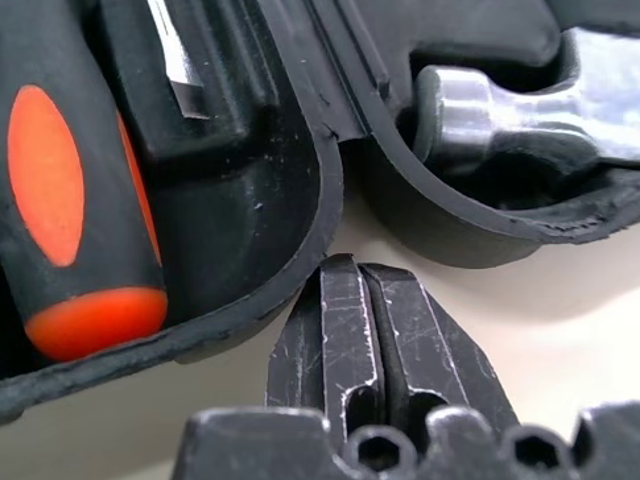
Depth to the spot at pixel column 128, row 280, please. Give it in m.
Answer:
0.090 meters.
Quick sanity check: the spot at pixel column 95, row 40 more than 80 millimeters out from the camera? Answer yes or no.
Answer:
Yes.
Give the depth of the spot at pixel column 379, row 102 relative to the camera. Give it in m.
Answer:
0.110 meters.
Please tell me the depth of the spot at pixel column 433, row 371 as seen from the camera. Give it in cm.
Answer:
6.4 centimeters.
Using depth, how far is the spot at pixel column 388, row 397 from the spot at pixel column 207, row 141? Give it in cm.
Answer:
6.9 centimeters.
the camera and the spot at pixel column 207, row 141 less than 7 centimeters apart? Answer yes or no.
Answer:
No.
